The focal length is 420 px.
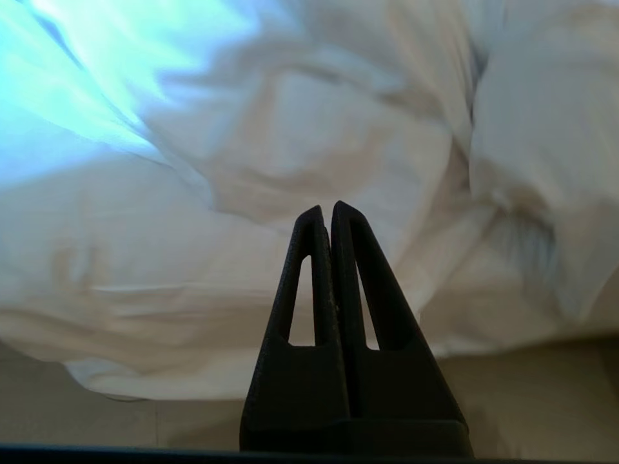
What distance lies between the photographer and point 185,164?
0.413m

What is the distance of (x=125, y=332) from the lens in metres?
0.439

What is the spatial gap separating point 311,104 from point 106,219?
0.767 feet

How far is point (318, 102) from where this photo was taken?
16.33 inches

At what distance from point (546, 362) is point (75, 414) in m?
1.127

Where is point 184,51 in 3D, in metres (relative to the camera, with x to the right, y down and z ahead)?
(-0.123, -0.176, 0.403)

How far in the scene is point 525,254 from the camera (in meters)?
0.530

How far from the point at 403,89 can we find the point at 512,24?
0.124m

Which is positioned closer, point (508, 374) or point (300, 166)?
point (300, 166)

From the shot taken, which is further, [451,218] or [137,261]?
[451,218]

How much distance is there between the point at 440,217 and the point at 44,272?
0.417m

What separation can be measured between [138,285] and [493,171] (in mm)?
372

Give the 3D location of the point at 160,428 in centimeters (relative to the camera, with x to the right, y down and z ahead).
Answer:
(-30.2, 39.8, 82.2)

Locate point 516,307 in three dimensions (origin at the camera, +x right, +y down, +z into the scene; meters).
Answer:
(0.289, 0.106, 0.592)

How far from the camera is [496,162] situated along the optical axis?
1.345 feet

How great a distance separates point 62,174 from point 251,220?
7.70 inches

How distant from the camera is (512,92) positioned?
403 millimetres

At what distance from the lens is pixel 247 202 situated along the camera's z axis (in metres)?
0.422

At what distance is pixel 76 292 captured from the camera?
394 millimetres

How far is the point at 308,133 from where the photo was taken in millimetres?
414

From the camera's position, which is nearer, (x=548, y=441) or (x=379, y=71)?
(x=379, y=71)

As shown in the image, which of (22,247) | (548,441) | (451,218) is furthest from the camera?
(548,441)

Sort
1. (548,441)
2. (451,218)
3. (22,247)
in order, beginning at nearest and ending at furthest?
(22,247) < (451,218) < (548,441)
